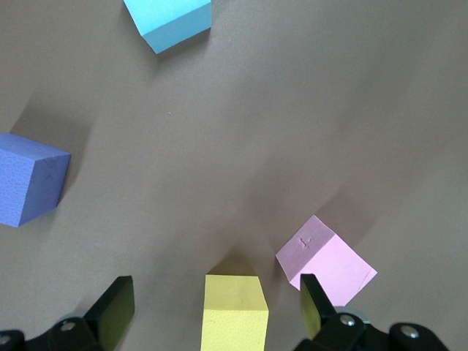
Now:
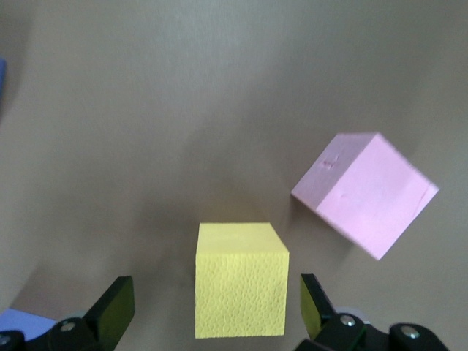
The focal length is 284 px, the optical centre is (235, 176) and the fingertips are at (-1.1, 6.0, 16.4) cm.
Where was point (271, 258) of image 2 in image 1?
[256, 314]
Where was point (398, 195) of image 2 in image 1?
[348, 275]
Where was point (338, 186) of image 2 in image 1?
[306, 267]
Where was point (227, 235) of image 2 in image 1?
[225, 289]
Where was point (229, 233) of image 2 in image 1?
[227, 287]
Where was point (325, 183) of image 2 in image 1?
[298, 261]
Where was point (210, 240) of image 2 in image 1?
[214, 295]
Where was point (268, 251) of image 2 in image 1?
[254, 309]
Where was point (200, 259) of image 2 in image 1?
[206, 313]
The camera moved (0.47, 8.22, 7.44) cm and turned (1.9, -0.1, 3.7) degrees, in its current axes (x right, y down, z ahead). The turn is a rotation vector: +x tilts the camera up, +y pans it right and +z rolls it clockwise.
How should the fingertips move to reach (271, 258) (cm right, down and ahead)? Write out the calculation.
Match in image 1: (256, 314)
Lens distortion: small
Without the rotation = (256, 314) rotated by (-1.9, 0.1, -3.7) degrees = (266, 324)
Shift in y = 324 - 258 = 66 px
Pixels from centre = 324 - 176 = 148 px
Depth = (focal length × move down - pixels from centre × move ahead) / shift = (284 × 8.22 - 148 × 7.44) / 66 = (2334.48 - 1101.12) / 66 = 1233.36 / 66 = 18.7 cm
Right of the camera = (x - centre x) × depth / focal length = (271 - 235) × 18.7 / 284 = 2.4 cm
Down from the camera = (y - centre y) × depth / focal length = (258 - 176) × 18.7 / 284 = 5.4 cm
From the fingertips = (right, down, depth) - fingertips = (2.4, 5.4, 18.7) - (-1.1, 6.0, 16.4) = (3.5, -0.6, 2.3) cm
Would closing now pinch that exact spot? no
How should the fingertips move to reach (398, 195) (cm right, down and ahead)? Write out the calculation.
Match in image 1: (348, 275)
Lens distortion: small
Without the rotation = (348, 275) rotated by (-1.9, 0.1, -3.7) degrees = (356, 278)
Shift in y = 278 - 195 = 83 px
Pixels from centre = 278 - 176 = 102 px
Depth = (focal length × move down - pixels from centre × move ahead) / shift = (284 × 8.22 - 102 × 7.44) / 83 = (2334.48 - 758.88) / 83 = 1575.6 / 83 = 19.0 cm
Right of the camera = (x - centre x) × depth / focal length = (398 - 235) × 19.0 / 284 = 10.9 cm
Down from the camera = (y - centre y) × depth / focal length = (195 - 176) × 19.0 / 284 = 1.3 cm
From the fingertips = (right, down, depth) - fingertips = (10.9, 1.3, 19.0) - (-1.1, 6.0, 16.4) = (12.0, -4.7, 2.6) cm
Would closing now pinch that exact spot? no
